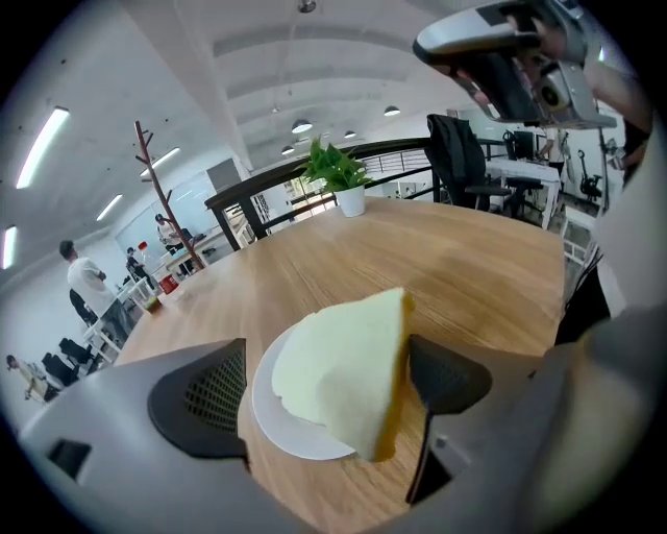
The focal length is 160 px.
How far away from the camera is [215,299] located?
1.120ft

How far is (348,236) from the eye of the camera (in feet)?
1.360

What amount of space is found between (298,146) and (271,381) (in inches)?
290.76

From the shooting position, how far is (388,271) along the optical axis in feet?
0.832

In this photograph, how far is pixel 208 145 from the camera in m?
3.310

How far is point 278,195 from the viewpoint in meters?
6.436

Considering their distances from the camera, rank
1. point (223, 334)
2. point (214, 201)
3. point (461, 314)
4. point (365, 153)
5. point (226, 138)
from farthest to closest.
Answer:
1. point (226, 138)
2. point (365, 153)
3. point (214, 201)
4. point (223, 334)
5. point (461, 314)

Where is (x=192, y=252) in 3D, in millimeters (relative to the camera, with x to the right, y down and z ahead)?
(-859, -72, 781)

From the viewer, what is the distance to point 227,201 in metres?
0.639

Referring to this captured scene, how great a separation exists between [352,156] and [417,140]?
0.516 meters

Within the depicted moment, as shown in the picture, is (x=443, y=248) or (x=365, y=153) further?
(x=365, y=153)

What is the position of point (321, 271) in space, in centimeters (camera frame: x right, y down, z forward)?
(-2.0, 1.4, 31.3)

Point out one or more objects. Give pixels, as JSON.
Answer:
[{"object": "plate", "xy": [274, 412]}]

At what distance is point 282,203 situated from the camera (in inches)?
258.78

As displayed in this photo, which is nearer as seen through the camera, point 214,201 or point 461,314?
point 461,314

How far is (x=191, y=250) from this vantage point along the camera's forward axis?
77.2 centimetres

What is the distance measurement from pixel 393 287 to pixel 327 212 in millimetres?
543

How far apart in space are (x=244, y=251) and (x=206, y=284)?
199 millimetres
